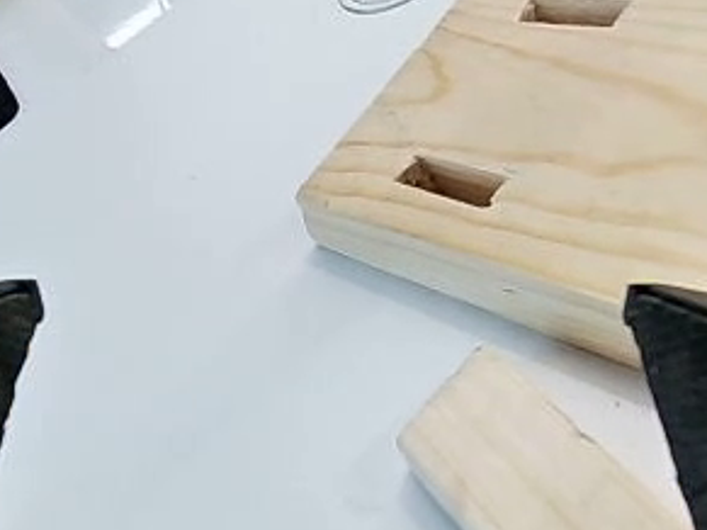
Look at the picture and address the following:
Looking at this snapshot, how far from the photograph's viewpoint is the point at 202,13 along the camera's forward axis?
43.5 cm

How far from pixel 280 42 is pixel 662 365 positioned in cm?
32.4

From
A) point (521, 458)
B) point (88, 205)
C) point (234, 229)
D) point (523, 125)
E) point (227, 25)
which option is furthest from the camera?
point (227, 25)

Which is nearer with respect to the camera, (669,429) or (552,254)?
(669,429)

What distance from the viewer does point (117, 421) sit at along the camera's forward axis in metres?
0.256

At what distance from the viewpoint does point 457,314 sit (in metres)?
0.230

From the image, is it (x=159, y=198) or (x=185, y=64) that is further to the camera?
(x=185, y=64)

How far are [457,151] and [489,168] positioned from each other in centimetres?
1.5

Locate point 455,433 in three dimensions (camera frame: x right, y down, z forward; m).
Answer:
(0.025, 0.042, 0.183)

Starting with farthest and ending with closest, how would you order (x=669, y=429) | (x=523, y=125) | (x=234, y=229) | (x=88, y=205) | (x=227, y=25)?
(x=227, y=25)
(x=88, y=205)
(x=234, y=229)
(x=523, y=125)
(x=669, y=429)

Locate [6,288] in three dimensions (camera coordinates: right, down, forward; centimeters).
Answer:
(-4.0, 0.3, 8.4)

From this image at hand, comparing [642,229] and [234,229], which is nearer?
[642,229]

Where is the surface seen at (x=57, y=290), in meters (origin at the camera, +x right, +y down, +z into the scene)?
(-0.130, 0.011, 0.317)

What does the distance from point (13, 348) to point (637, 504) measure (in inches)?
5.17

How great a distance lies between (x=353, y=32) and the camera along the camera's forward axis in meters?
0.354

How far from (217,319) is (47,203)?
6.01 inches

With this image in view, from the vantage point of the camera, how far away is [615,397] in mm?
196

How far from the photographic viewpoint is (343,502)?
206 millimetres

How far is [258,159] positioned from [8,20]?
361 mm

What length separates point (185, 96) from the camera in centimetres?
38.1

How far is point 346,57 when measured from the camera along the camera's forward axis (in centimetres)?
34.5

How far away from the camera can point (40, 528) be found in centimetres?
23.9

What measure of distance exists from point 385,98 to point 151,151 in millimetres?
143
